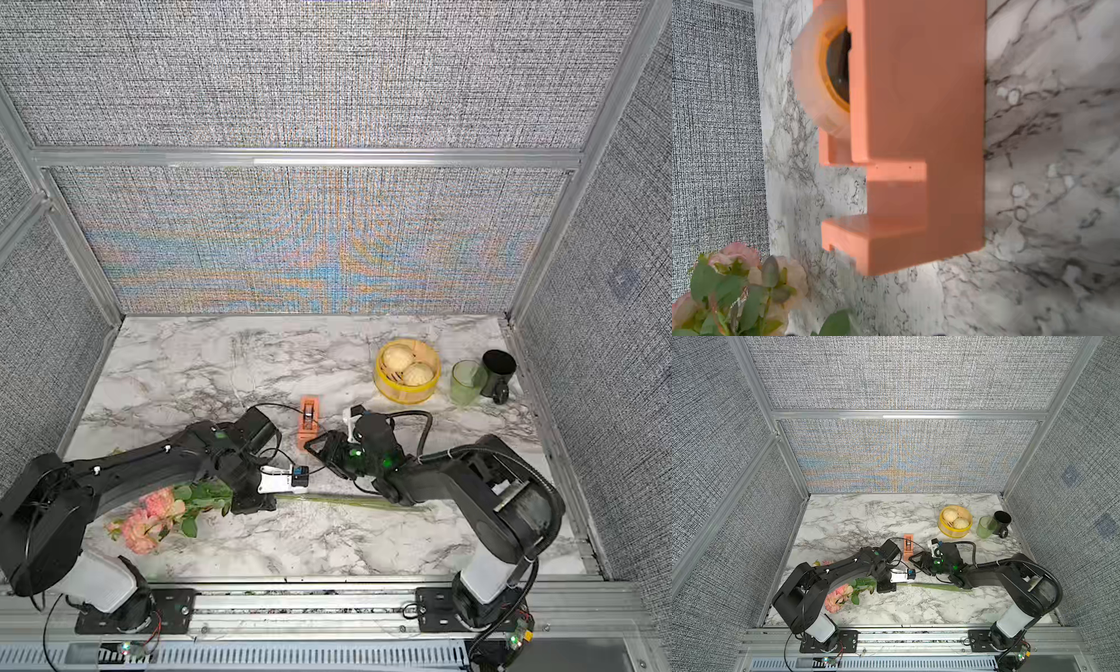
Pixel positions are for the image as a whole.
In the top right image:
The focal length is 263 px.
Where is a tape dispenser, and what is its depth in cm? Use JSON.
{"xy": [910, 138], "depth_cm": 9.3}
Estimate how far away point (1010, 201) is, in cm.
10.5
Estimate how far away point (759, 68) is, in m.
0.600
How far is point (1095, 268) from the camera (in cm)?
8.2
